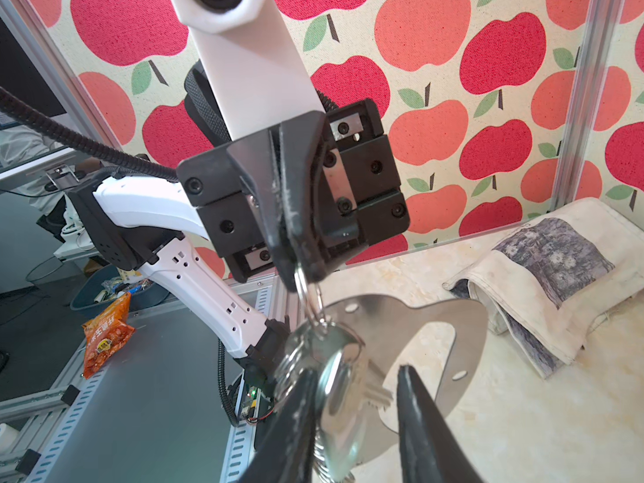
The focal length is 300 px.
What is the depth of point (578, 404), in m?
0.456
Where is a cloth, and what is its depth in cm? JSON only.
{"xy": [576, 260], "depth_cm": 57.0}
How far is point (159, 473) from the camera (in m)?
0.497
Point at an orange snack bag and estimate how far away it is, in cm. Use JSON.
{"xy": [107, 329], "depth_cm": 68.8}
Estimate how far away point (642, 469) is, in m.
0.387
